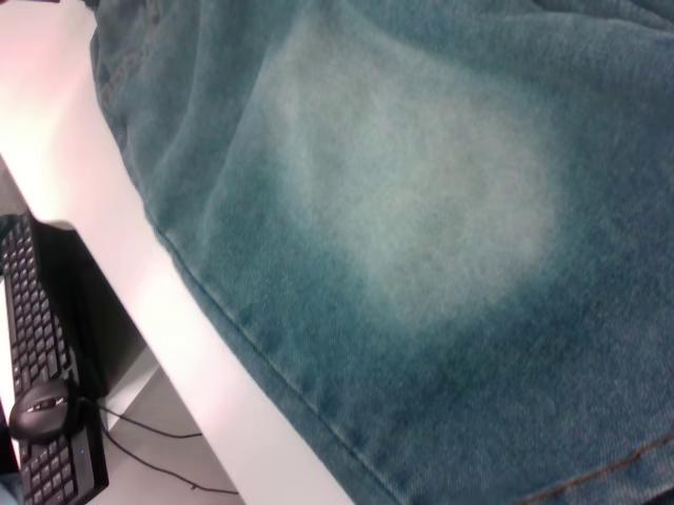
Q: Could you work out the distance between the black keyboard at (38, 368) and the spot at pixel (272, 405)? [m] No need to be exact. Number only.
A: 0.60
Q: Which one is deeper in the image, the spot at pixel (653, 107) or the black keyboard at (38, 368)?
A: black keyboard at (38, 368)
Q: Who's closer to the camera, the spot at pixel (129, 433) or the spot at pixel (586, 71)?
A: spot at pixel (586, 71)
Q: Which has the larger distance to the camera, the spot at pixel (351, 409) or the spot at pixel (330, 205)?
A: spot at pixel (330, 205)
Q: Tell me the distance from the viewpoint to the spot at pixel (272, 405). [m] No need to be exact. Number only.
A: 0.28
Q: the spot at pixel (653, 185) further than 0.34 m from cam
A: no
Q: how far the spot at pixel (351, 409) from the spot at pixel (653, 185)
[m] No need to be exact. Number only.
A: 0.13
